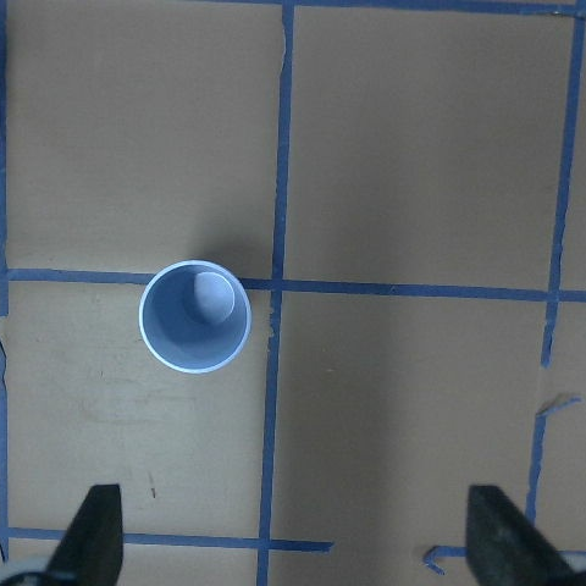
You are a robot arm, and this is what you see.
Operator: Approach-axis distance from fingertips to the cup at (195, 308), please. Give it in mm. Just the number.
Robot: 340
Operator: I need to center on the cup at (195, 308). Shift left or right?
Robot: left
